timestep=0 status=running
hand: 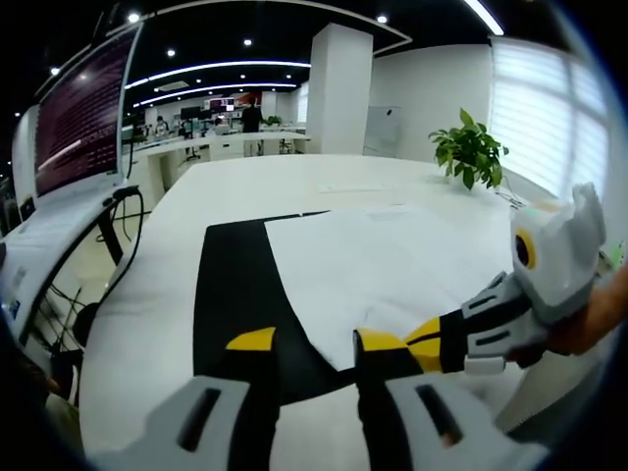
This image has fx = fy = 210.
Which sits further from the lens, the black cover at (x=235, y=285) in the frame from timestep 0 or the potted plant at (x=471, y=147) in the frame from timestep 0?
the potted plant
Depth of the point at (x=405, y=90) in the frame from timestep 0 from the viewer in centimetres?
254.4 centimetres
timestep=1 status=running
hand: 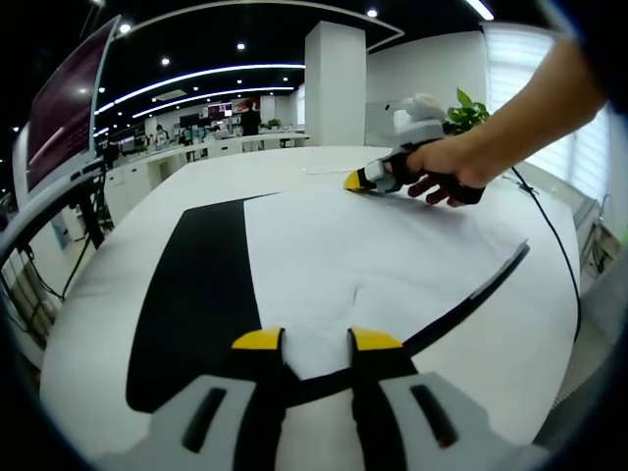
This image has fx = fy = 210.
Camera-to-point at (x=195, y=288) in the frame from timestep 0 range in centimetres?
22.0 centimetres
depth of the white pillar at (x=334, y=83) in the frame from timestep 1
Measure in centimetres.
225.4 centimetres
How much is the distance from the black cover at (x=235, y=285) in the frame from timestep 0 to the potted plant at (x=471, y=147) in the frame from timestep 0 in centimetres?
97.7 centimetres
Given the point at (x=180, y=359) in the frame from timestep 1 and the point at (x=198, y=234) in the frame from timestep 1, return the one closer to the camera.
the point at (x=180, y=359) in the frame from timestep 1
